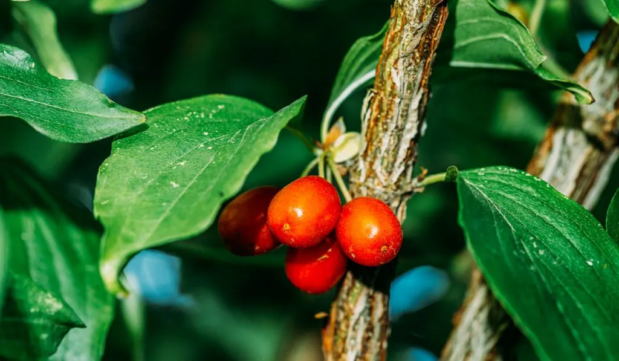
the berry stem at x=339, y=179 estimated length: 10 mm
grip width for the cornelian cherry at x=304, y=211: 12 mm
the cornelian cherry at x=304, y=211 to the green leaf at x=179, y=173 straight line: 24 mm
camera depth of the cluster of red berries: 171 mm
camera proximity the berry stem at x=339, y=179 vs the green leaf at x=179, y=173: The green leaf
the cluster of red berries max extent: 35 mm
